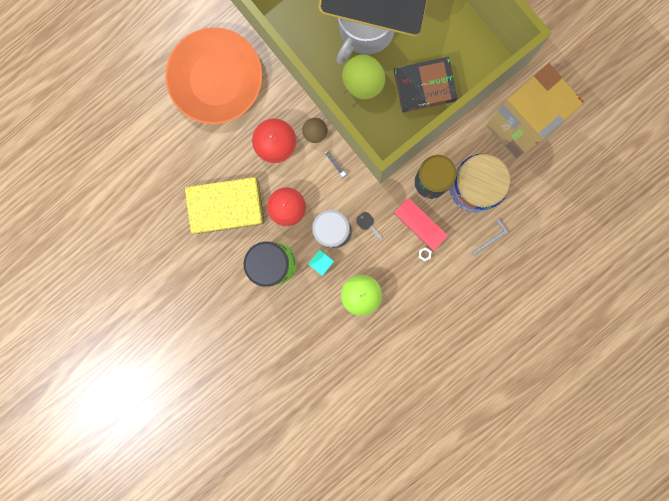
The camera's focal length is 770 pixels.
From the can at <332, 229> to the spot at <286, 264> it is 0.3 ft.
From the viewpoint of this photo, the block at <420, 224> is 4.0 ft away.
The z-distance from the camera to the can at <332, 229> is 3.6 ft.
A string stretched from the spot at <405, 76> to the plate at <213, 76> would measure 1.0 ft.
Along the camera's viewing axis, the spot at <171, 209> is 4.1 ft out.
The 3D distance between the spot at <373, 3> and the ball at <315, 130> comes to 0.7 ft.
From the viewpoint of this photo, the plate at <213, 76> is 4.1 ft away.
